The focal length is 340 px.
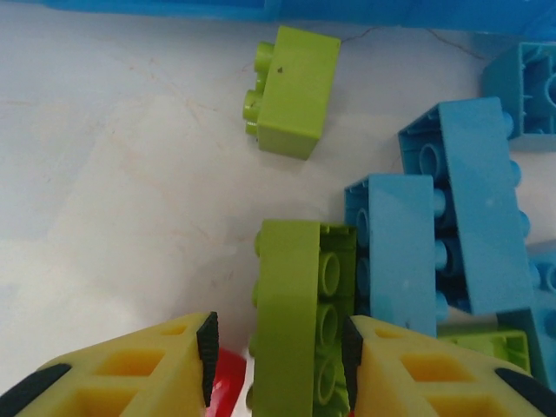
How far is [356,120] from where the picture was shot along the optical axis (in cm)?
13.2

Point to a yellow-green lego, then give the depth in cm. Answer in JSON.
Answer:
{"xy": [295, 321], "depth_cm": 9.5}

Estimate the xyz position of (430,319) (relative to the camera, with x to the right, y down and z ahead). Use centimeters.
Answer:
(4.4, 3.2, 9.7)

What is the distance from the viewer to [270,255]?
0.324ft

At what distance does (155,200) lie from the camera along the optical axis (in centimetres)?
12.7

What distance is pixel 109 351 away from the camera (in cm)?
6.8

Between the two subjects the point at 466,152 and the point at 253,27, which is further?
the point at 253,27

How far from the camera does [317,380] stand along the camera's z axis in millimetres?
95

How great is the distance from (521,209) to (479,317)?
4.5 cm

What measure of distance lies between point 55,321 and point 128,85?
0.091 m

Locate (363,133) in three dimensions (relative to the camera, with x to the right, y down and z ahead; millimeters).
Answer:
(34, -29, 132)

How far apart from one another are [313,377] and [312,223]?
42 millimetres

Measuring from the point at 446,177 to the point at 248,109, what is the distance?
0.216 feet

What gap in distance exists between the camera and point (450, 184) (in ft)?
0.345

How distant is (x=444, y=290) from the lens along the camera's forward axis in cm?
10.9

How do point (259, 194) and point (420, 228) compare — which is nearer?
point (420, 228)

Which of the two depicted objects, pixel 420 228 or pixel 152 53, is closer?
pixel 420 228

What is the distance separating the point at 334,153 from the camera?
0.131 metres
